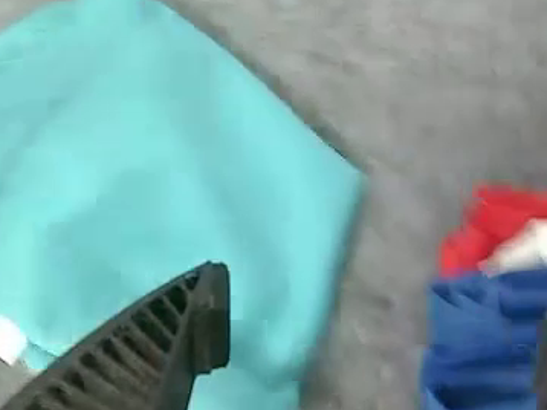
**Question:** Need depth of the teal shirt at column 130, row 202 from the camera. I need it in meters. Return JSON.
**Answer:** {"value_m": 0.288}

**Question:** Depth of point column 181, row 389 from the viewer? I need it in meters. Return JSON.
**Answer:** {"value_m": 0.111}

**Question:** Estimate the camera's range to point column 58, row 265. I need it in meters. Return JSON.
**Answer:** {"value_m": 0.284}

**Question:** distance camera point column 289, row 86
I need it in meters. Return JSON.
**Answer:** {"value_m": 0.301}

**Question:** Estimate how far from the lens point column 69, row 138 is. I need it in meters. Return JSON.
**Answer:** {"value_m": 0.287}

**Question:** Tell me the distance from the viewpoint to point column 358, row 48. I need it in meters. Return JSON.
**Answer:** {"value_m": 0.303}

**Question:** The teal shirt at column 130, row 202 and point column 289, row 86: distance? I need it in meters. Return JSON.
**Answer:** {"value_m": 0.085}

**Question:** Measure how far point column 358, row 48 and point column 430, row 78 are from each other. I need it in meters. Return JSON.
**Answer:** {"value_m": 0.035}

